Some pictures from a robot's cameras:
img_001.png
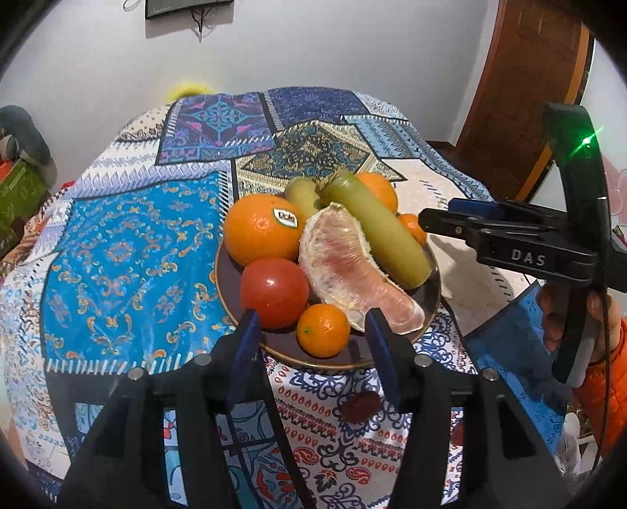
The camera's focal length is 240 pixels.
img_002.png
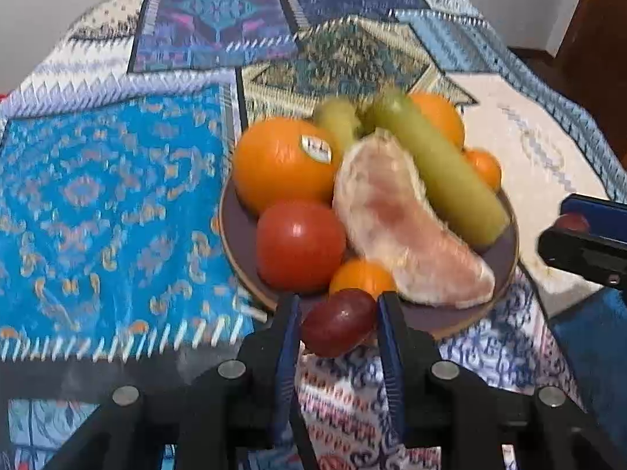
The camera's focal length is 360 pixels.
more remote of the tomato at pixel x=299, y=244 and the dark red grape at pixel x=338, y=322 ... The tomato.
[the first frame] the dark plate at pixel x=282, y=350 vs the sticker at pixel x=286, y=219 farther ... The sticker.
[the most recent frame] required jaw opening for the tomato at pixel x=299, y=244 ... 4.5 cm.
